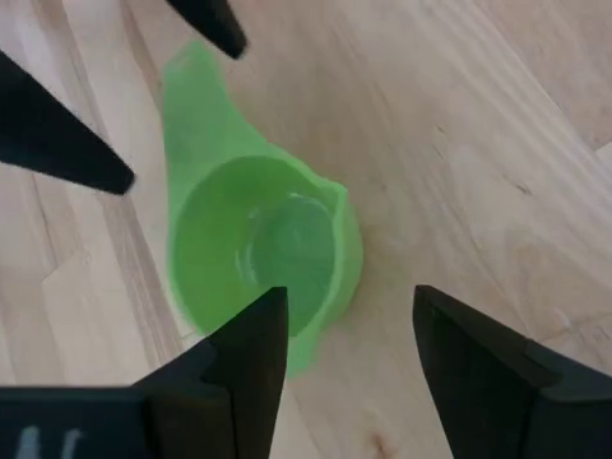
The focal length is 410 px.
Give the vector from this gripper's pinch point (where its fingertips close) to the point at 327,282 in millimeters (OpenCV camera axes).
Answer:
(-3, 1, 48)

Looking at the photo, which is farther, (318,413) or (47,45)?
(47,45)

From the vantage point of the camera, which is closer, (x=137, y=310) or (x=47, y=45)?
(x=137, y=310)

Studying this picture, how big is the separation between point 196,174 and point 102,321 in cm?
13.2

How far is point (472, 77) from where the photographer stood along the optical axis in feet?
0.483

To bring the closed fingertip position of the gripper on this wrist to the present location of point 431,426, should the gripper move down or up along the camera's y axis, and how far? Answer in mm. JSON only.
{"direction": "down", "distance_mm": 51}

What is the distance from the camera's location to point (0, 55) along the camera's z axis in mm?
145

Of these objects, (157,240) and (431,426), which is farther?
(157,240)

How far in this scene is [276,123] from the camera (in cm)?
18.5

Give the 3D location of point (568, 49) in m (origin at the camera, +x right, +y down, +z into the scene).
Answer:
(0.086, -0.059, 0.134)

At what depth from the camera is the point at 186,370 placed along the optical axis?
0.204 feet

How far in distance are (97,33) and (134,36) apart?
35 millimetres

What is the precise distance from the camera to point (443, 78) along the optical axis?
152mm

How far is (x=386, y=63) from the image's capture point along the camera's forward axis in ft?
0.534

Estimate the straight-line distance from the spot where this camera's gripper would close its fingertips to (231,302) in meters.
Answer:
0.063

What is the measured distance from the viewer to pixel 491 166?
0.466 feet

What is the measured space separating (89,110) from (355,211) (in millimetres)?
184

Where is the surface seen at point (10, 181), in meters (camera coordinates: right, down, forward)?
(-0.204, -0.033, 0.282)

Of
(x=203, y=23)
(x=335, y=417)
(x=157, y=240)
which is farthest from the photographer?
(x=157, y=240)

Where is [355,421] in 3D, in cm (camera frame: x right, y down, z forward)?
(1.9, 7.4, 15.7)

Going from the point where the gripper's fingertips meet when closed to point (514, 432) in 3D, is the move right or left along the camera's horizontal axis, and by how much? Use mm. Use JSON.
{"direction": "right", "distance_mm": 20}

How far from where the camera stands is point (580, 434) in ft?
0.158

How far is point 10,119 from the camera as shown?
0.133 metres

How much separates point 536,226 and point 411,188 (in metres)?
0.044

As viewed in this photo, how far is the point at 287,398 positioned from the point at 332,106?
0.405 ft

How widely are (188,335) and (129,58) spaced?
0.160m

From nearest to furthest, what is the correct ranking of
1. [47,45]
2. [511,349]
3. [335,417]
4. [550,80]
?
[511,349] < [550,80] < [335,417] < [47,45]
